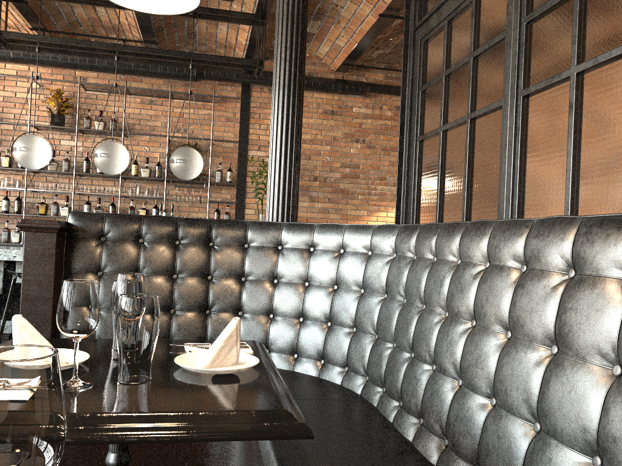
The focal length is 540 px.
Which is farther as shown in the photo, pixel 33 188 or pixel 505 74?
pixel 33 188

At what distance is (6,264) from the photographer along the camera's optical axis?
5076mm

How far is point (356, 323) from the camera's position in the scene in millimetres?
2361

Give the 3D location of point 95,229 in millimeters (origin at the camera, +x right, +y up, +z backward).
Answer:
(-1066, 20, -2668)

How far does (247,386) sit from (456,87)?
2.11 metres

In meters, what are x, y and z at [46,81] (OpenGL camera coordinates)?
(-3.50, 2.02, -7.14)

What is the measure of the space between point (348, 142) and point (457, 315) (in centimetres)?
610

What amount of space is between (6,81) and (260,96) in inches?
130

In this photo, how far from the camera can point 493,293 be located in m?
1.45

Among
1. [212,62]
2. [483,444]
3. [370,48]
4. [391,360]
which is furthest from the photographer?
[370,48]

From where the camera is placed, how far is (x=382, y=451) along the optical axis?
1.60 m

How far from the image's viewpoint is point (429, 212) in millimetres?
3086

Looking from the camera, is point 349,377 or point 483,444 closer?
point 483,444

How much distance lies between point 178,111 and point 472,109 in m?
5.60

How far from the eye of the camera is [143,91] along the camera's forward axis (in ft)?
24.2

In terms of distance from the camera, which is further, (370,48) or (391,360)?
(370,48)

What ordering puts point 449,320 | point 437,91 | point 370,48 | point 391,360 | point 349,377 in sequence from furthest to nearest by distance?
1. point 370,48
2. point 437,91
3. point 349,377
4. point 391,360
5. point 449,320

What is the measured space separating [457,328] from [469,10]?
6.04ft

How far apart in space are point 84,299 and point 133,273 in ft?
1.15

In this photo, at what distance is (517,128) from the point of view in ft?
7.30

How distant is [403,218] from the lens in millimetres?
3473

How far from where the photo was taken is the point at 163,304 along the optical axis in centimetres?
266

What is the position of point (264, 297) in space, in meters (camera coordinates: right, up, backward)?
(-0.23, -0.32, -2.69)
